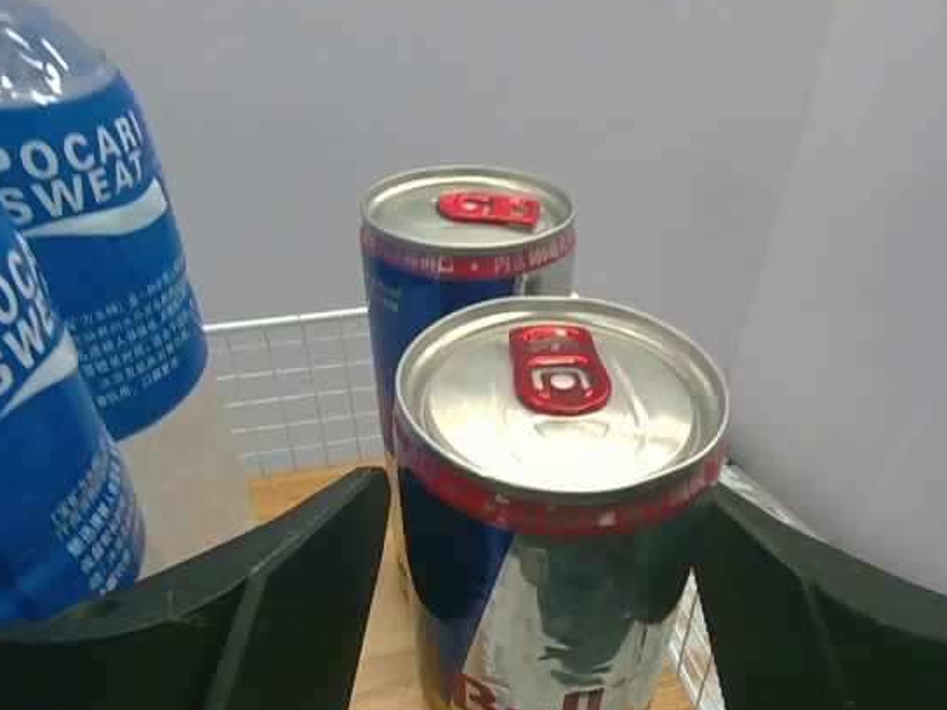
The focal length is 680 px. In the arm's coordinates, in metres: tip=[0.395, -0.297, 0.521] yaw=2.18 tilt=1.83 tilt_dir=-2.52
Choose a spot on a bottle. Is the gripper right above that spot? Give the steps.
Bottle: pixel (82, 188)
Going straight down, the gripper lands at: (530, 484)
Offset right in the picture ~ -0.086 m
Offset up in the picture ~ 0.011 m
Picture right, in the arm's axes = (cos(yaw), sin(yaw)) = (cos(2.18), sin(2.18)) = (-0.572, 0.820)
Picture up, in the arm's axes = (-sin(yaw), cos(yaw)) = (-0.820, -0.572)
Move = offset right * picture right + offset up * picture up = -0.086 * (-0.572, 0.820) + 0.011 * (-0.820, -0.572) = (0.040, -0.077) m
New position = tip + move = (0.395, -0.297) + (0.040, -0.077) = (0.435, -0.374) m
Length of the move = sqrt(0.040**2 + (-0.077)**2) = 0.087 m
Lined up (within 0.02 m)? 0.087 >= 0.02, so no
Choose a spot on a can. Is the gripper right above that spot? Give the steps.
Can: pixel (560, 422)
Going straight down, the gripper lands at: (530, 484)
Offset right in the picture ~ 0.002 m
Offset up in the picture ~ -0.033 m (measured parallel to the ground, though from here the point appears above the landing spot)
Picture right, in the arm's axes = (cos(yaw), sin(yaw)) = (cos(2.18), sin(2.18)) = (-0.572, 0.820)
Picture up, in the arm's axes = (-sin(yaw), cos(yaw)) = (-0.820, -0.572)
Move = offset right * picture right + offset up * picture up = 0.002 * (-0.572, 0.820) + (-0.033) * (-0.820, -0.572) = (0.026, 0.021) m
New position = tip + move = (0.395, -0.297) + (0.026, 0.021) = (0.421, -0.276) m
Length of the move = sqrt(0.026**2 + 0.021**2) = 0.033 m
Lined up (within 0.02 m)? 0.033 >= 0.02, so no
